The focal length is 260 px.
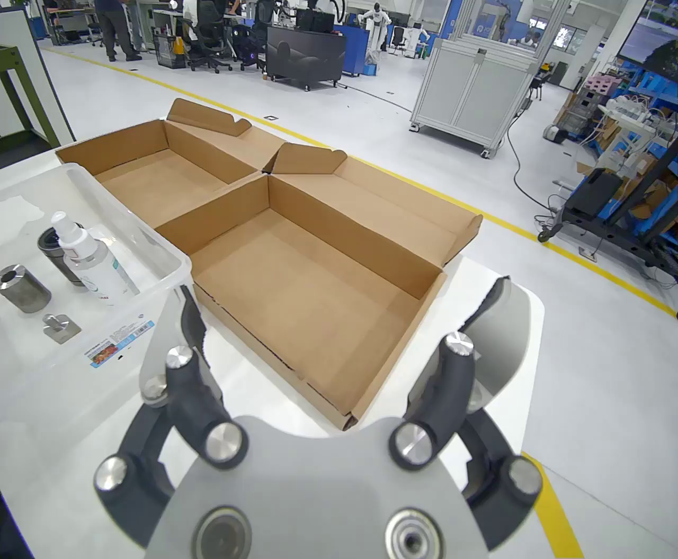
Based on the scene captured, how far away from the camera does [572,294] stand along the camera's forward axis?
4.398 ft

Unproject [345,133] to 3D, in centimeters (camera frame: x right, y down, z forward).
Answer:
(16.3, -134.7, 248.1)

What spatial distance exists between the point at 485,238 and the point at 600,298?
0.731m

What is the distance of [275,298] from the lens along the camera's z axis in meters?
0.349

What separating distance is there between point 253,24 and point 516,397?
5.403m

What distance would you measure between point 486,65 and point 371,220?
115.57 inches

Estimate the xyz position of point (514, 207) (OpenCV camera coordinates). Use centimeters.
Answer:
(147.6, -48.7, 192.1)

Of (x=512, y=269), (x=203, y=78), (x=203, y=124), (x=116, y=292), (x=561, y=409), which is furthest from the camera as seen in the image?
(x=203, y=78)

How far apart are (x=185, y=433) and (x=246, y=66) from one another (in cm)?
544.5

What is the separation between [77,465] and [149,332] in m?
0.132

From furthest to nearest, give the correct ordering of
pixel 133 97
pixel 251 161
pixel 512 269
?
pixel 133 97
pixel 512 269
pixel 251 161

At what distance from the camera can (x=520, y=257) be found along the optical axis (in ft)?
4.958

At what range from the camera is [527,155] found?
9.363 feet

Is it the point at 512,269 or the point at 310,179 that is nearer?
the point at 310,179

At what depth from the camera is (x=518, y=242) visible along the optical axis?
1.613 metres

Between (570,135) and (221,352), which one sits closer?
(221,352)

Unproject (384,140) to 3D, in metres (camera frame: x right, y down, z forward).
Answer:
(0.571, -1.314, 2.530)

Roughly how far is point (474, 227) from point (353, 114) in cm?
314.4

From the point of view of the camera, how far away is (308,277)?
0.380 meters

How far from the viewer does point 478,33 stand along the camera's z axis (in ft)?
7.475

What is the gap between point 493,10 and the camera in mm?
2115

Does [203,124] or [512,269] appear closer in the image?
[203,124]

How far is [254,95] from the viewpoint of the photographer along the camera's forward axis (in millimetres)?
3011
